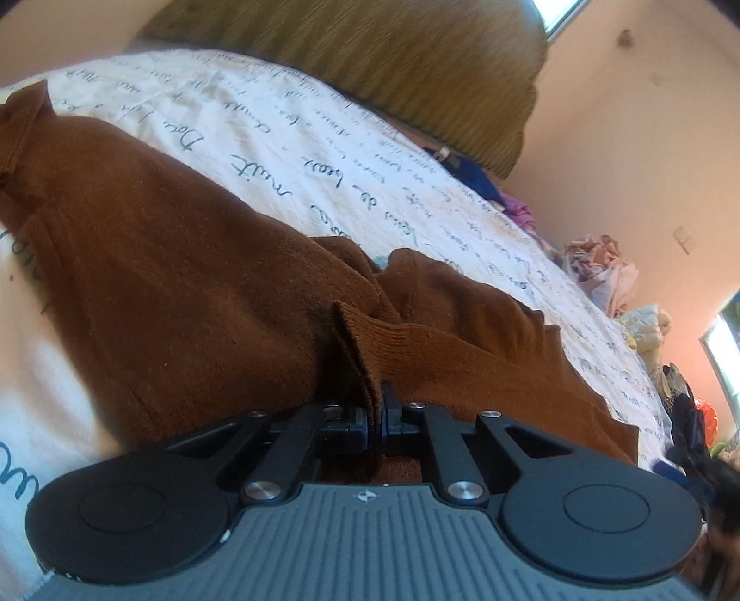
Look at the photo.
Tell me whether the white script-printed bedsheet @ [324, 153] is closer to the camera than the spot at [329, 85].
Yes.
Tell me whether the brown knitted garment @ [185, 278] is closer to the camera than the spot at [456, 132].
Yes.
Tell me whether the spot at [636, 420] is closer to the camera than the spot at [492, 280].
No.
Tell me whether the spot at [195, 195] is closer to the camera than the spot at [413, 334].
Yes.
